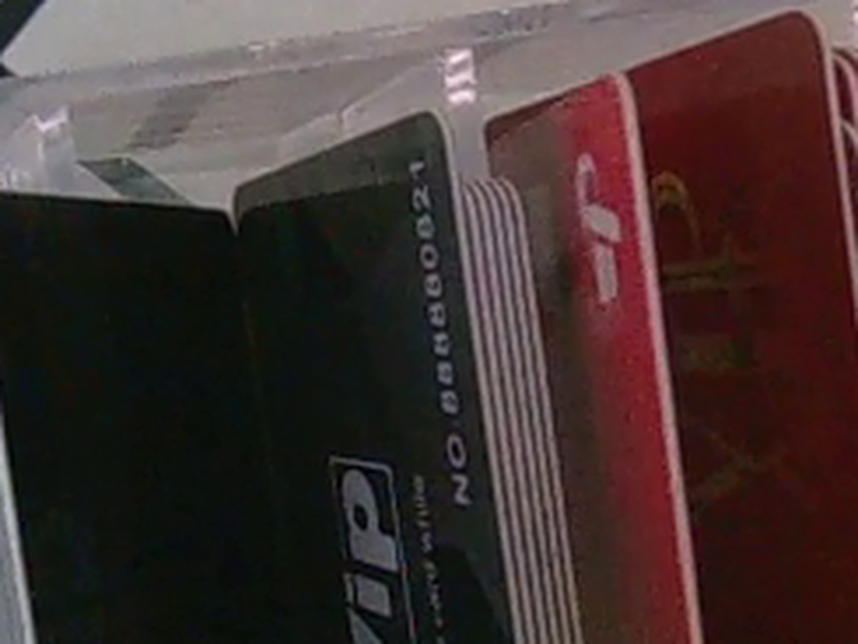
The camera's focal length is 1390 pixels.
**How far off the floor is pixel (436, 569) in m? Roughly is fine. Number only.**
0.06

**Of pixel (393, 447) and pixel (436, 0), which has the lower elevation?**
pixel (436, 0)

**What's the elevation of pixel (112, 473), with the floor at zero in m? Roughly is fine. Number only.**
0.05

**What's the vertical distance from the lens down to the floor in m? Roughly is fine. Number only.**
0.17

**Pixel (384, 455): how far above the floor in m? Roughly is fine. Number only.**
0.05

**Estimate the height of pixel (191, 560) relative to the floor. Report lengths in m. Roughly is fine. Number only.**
0.04

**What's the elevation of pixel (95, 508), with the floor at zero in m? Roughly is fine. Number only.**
0.06

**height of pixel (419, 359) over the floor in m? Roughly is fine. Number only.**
0.06

